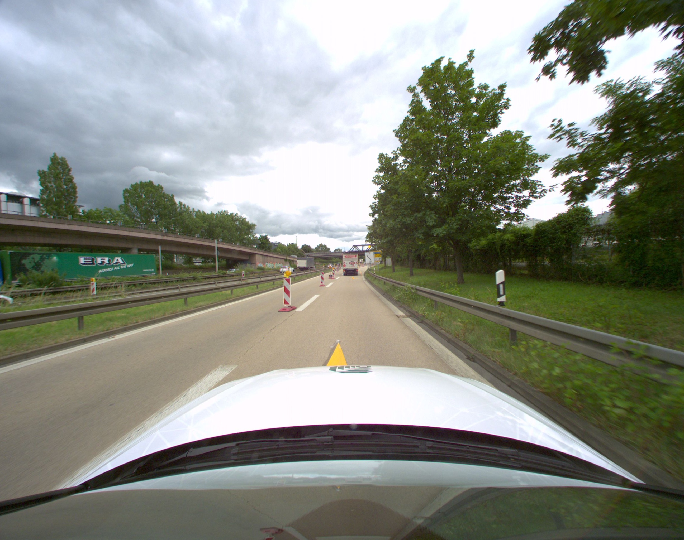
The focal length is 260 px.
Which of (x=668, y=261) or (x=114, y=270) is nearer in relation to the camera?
(x=668, y=261)

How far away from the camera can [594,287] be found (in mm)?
9697

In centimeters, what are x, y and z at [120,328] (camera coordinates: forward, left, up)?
(661, 583, -154)

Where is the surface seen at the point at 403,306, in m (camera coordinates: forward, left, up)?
(9.84, -2.20, -1.45)

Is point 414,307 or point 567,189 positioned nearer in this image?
point 567,189

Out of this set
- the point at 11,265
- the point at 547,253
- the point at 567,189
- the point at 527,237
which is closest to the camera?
the point at 567,189

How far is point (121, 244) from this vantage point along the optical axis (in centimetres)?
4040

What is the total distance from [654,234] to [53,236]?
55.3 metres

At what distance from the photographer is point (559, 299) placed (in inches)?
309

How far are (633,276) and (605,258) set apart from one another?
1.31 m

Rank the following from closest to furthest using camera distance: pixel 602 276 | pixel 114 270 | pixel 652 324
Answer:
pixel 652 324 → pixel 602 276 → pixel 114 270

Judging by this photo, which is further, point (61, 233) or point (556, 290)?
point (61, 233)

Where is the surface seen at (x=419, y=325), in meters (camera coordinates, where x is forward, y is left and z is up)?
(6.90, -1.97, -1.52)

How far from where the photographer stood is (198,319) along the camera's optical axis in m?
8.19

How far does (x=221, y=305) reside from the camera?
37.8ft

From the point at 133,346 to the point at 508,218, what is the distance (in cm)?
1581

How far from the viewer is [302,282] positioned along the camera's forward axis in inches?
1102

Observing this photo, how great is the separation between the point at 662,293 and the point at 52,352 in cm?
1559

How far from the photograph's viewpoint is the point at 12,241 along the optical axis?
31.0 m

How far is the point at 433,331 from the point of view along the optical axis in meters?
6.21

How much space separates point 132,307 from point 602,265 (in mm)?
17263

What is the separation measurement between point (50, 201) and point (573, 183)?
222 ft

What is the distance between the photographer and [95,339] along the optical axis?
19.2ft
